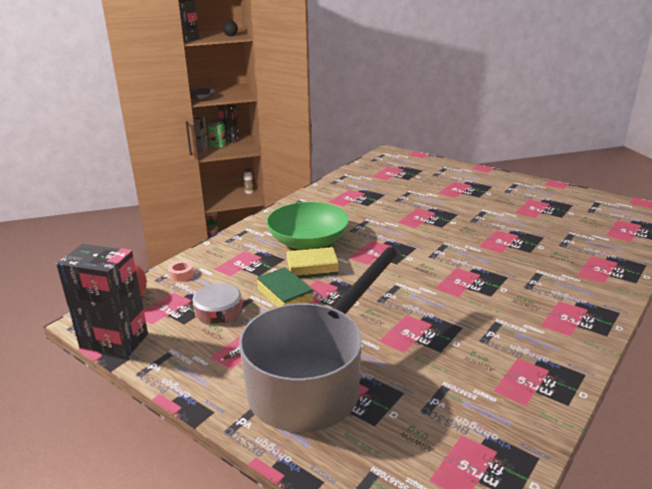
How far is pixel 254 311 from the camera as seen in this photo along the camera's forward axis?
1039mm

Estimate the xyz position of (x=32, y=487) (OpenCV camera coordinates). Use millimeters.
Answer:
(-891, 738, 1740)

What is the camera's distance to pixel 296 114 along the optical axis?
2.508 meters

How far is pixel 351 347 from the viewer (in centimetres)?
86.9

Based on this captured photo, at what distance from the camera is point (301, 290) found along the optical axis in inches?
41.16

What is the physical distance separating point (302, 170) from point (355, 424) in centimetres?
190.8

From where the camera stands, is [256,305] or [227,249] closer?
[256,305]

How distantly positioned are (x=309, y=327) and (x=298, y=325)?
0.017 meters

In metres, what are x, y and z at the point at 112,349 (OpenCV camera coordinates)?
(-0.341, 0.168, 0.926)

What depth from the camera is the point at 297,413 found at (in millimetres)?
775

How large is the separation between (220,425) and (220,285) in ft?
1.004

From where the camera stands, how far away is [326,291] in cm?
109.3

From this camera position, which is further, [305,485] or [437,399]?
[437,399]

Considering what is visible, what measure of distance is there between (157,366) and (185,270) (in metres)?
0.257

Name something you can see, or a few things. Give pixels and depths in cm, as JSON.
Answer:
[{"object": "pot", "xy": [305, 355], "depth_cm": 92.7}, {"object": "can", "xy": [217, 304], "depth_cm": 99.7}, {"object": "sponge", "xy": [285, 288], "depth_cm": 105.2}, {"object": "box", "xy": [104, 299], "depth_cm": 87.8}]

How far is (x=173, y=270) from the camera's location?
3.697ft

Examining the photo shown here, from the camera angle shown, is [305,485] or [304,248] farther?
[304,248]

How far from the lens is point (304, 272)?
1.127m
